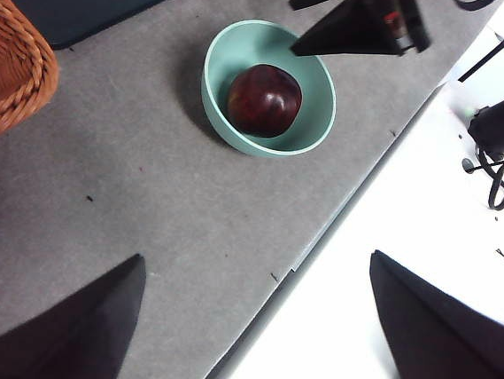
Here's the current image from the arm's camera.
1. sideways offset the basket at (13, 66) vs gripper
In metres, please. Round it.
0.16 m to the left, roughly.
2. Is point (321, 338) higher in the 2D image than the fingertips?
No.
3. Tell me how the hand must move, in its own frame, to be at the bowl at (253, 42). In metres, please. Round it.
It's 0.01 m to the left, 0.05 m up and 0.27 m forward.
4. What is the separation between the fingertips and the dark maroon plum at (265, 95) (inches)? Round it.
8 in, roughly.
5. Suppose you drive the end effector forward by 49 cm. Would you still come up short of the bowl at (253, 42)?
No.
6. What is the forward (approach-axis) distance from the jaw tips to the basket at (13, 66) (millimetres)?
Something like 156 mm.
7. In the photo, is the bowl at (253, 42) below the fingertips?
No.
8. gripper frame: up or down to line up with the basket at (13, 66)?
Go up.
